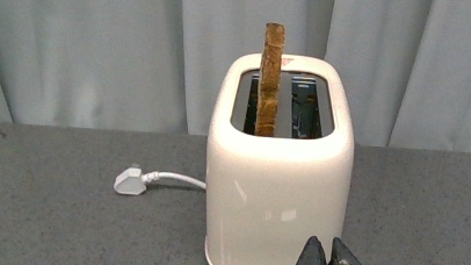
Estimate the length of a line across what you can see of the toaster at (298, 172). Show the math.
Physical span ~ 12.0 cm
Endpoints: (207, 169), (351, 174)
Span in the image = sqrt((351 - 207)**2 + (174 - 169)**2) = 144 px
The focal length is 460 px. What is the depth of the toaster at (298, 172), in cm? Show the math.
Distance from the camera = focal length * physical span / span in the image = 460 * 12.0 / 144 = 38.3 cm
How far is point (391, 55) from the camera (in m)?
0.629
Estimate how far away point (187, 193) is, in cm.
57.3
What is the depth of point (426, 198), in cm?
59.6
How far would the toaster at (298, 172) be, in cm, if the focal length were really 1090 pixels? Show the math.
Distance from the camera = focal length * physical span / span in the image = 1090 * 12.0 / 144 = 90.8 cm
